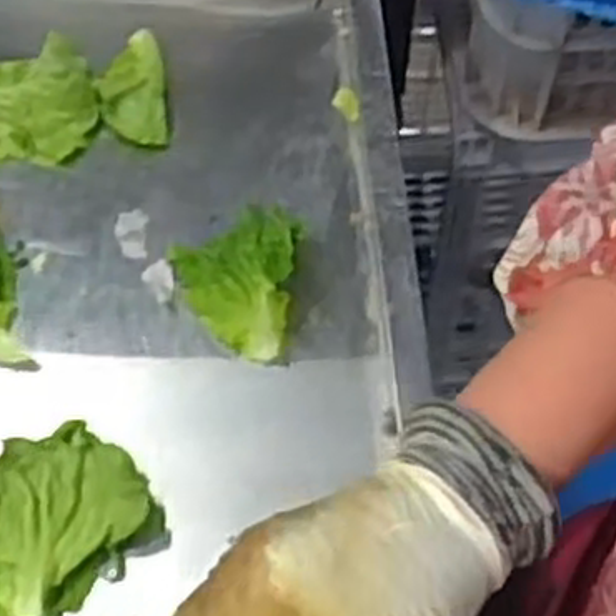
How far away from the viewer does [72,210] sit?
630 mm

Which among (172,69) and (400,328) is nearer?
(400,328)

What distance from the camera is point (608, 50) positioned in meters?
0.796

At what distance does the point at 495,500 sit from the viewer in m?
0.366

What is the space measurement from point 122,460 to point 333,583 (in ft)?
0.743

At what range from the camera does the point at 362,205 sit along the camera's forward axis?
25.06 inches

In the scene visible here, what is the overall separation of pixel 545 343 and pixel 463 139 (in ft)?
1.725

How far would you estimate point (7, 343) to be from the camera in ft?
1.947

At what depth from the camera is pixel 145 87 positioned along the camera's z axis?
2.117 feet

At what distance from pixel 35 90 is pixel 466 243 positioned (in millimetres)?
485

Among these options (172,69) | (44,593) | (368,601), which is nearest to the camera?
(368,601)

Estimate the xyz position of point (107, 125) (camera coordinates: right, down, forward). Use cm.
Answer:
(-10.6, -9.7, 64.9)

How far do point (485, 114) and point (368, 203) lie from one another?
0.283m

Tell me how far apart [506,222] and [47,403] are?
1.626 feet

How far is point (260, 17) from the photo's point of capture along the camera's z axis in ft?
2.610

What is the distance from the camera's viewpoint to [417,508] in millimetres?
362

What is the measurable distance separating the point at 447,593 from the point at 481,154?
58.5 cm

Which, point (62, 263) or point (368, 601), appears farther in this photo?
point (62, 263)

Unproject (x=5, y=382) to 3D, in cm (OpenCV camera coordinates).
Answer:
(-14.8, 3.6, 60.5)

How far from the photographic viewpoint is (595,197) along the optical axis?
43.5 centimetres

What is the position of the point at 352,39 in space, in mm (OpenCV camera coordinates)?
(25, -149, 671)

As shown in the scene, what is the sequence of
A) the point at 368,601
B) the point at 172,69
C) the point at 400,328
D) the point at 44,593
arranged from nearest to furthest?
the point at 368,601 → the point at 44,593 → the point at 400,328 → the point at 172,69
